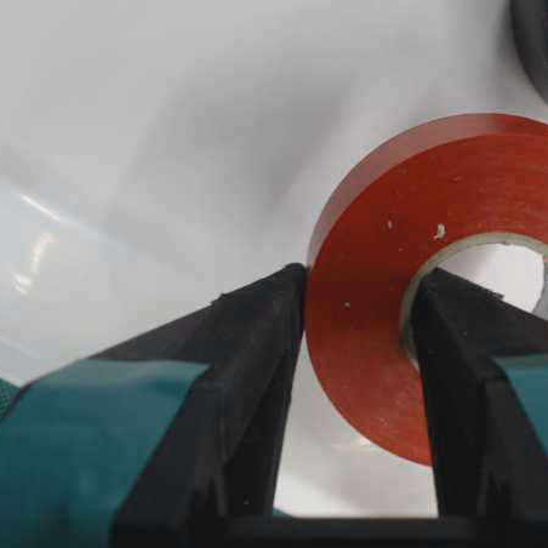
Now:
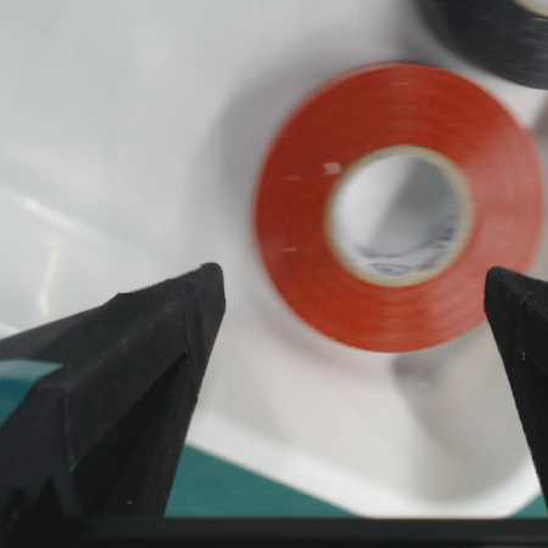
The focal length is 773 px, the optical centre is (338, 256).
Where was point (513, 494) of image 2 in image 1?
out of view
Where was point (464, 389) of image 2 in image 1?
hidden
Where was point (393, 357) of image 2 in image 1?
hidden
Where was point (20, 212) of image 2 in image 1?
[87, 244]
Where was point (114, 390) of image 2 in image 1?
on the gripper
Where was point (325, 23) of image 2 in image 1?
[421, 68]
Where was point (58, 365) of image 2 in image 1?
on the gripper
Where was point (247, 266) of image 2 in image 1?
hidden
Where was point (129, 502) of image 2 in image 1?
on the gripper
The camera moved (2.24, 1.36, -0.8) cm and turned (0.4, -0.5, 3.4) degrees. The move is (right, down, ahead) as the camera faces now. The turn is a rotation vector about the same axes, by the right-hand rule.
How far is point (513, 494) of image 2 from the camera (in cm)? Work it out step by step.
In image 1: out of view, so can't triangulate
Estimated depth ≈ 19.1 cm
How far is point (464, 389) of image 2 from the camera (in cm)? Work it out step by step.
In image 1: hidden, so can't triangulate
Estimated depth ≈ 21.9 cm
